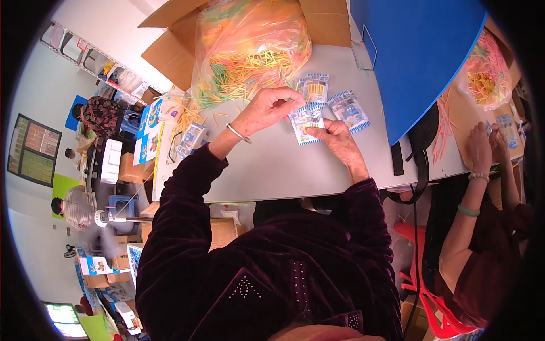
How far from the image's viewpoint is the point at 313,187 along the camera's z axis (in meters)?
0.384

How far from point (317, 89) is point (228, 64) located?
1.080 feet

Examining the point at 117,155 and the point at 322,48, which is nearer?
the point at 322,48

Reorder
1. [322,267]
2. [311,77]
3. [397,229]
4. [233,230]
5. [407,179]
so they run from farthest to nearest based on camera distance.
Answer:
[397,229], [233,230], [311,77], [407,179], [322,267]

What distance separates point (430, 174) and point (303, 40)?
1.685ft

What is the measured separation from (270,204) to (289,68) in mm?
481

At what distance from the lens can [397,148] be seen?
1.040 ft

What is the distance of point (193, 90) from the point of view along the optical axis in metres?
0.523

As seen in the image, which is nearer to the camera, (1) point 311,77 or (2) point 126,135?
(1) point 311,77

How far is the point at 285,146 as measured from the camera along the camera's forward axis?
1.319ft

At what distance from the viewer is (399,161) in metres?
0.312

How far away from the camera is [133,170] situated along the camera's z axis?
1.496 metres

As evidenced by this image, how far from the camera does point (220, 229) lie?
61.4 centimetres

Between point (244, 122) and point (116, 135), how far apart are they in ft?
7.342

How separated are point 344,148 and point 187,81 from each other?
22.87 inches

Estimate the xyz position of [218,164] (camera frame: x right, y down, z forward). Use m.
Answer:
(-0.116, -0.011, 0.365)

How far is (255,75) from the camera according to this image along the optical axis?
1.615 ft

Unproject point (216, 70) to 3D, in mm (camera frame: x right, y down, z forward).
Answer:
(-191, -343, 509)

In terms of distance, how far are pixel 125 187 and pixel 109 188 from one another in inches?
18.32

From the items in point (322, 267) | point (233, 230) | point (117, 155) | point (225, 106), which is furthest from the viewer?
point (117, 155)

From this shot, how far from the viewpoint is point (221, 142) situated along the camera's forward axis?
299 mm

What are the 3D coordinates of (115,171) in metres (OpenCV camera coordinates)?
(-1.637, 0.021, 1.275)

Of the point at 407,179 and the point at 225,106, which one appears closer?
the point at 407,179
